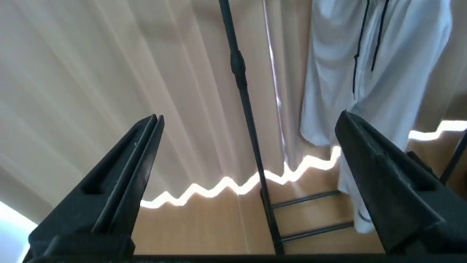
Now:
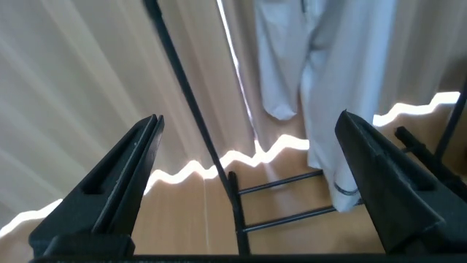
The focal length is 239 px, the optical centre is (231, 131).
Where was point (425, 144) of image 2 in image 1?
[431, 168]
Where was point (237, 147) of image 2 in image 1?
[267, 167]
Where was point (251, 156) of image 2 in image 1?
[280, 175]
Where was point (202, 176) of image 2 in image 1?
[235, 191]
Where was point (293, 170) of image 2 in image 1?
[317, 188]
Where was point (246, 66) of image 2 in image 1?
[288, 105]
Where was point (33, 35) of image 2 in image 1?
[116, 82]
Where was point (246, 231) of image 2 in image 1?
[281, 242]
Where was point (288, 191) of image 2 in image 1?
[314, 206]
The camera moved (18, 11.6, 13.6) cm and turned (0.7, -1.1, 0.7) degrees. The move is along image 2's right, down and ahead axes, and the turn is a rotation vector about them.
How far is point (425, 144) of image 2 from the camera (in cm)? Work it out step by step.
Same point in image 1: (431, 168)
Lens distortion: small
With the camera's turn undone = (431, 168) rotated by (-0.7, 1.1, -0.7) degrees = (440, 169)
Parallax in y = 169 − 144 = 25 px
Pixels from centre = 169 − 131 = 38 px
Depth = (focal length × move down − pixels from centre × move ahead) ÷ parallax = (239 × 11.6 − 38 × 13.6) ÷ 25 = (2772.4 − 516.8) ÷ 25 = 2255.6 ÷ 25 = 90.2 cm
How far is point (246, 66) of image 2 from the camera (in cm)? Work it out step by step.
Same point in image 1: (288, 105)
Lens distortion: small
With the camera's turn undone = (288, 105) rotated by (-0.7, 1.1, -0.7) degrees = (292, 107)
Parallax in x = 292 − 246 = 46 px
Pixels from centre = 292 − 231 = 61 px
Depth = (focal length × move right − pixels from centre × move ahead) ÷ parallax = (239 × 18 − 61 × 13.6) ÷ 46 = (4302 − 829.6) ÷ 46 = 3472.4 ÷ 46 = 75.5 cm
